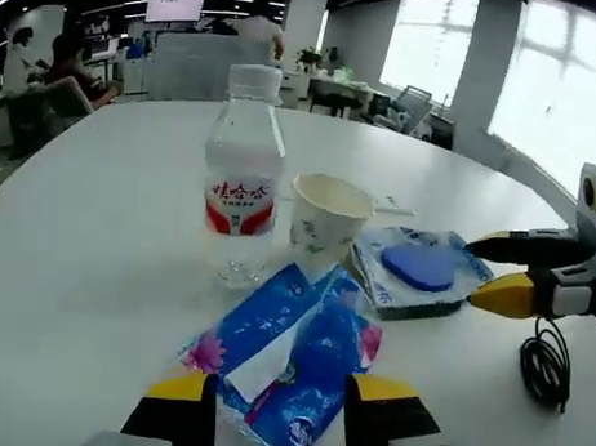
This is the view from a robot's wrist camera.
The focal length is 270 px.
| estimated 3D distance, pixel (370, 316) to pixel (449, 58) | 326.2 centimetres |
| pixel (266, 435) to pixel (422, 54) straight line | 376.6 centimetres |
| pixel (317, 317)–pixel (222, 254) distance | 9.3 centimetres |
